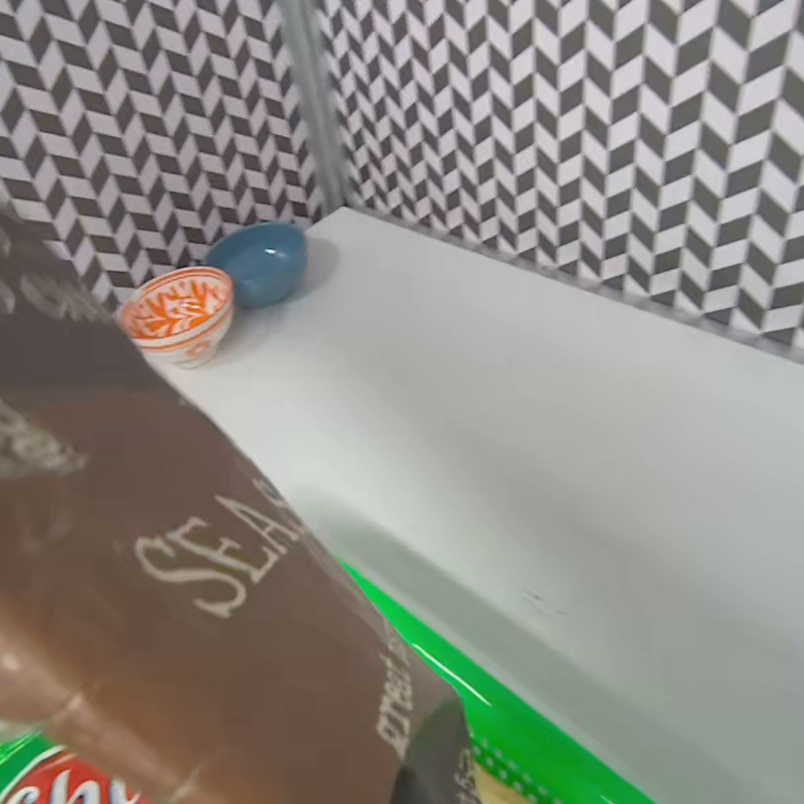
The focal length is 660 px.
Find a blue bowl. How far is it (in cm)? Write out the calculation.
Location: (260, 254)
Edges: (234, 282), (302, 232)
Apparent size = √((302 − 234)² + (282 − 232)²) = 84 px
True size ≈ 8.9 cm
Distance from the camera = focal length × true size / apparent size = 660 × 8.9 / 84 = 69.9 cm
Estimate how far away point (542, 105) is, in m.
0.569
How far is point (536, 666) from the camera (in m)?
0.381
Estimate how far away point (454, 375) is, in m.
0.571
